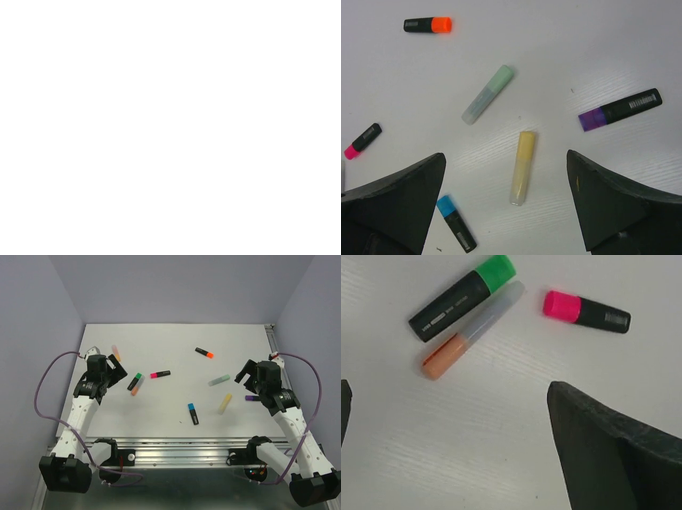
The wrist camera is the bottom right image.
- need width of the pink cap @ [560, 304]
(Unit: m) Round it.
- I'd put it at 0.03 meters.
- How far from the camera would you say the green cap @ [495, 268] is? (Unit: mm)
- Estimated at 318 millimeters.
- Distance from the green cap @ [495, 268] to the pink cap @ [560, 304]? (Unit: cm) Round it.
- About 8 centimeters apart.
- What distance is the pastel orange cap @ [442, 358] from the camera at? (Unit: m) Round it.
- Depth: 0.30 meters.
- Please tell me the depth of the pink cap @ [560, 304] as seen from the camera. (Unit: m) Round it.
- It's 0.35 meters away.
